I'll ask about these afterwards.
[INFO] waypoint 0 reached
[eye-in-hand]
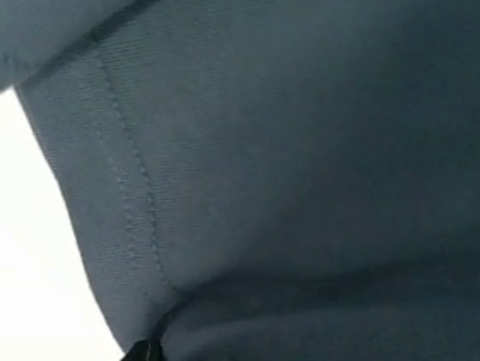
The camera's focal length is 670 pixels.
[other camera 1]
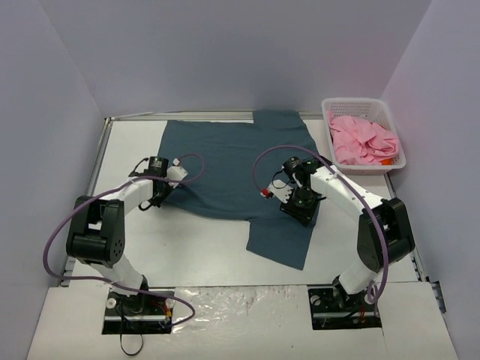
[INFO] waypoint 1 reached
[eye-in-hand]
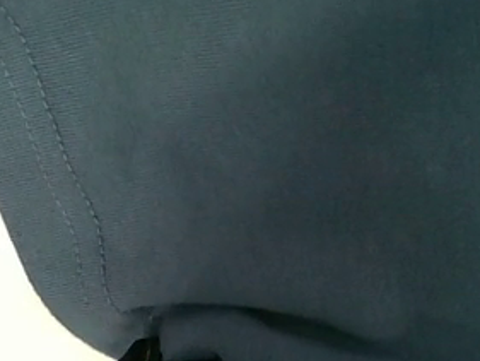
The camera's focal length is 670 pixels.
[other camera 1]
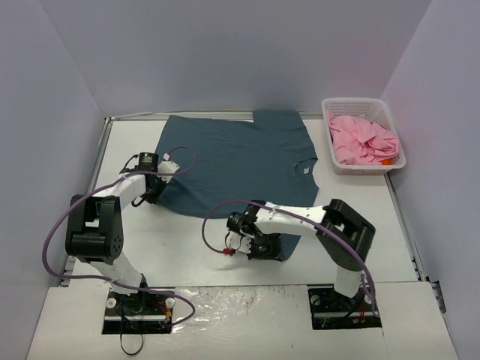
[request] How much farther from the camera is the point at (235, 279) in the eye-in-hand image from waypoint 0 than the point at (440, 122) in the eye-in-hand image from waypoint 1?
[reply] 2.0 cm
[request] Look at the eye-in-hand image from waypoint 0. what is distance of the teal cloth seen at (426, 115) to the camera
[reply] approximately 11.4 cm
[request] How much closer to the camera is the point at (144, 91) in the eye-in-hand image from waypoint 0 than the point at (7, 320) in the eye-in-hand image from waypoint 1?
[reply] 3.4 cm
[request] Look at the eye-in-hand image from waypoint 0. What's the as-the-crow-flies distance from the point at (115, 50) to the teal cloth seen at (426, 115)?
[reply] approximately 5.8 cm
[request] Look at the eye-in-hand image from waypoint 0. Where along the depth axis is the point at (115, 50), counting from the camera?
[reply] approximately 12.9 cm
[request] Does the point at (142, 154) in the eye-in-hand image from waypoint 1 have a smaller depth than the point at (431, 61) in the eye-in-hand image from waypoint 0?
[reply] no
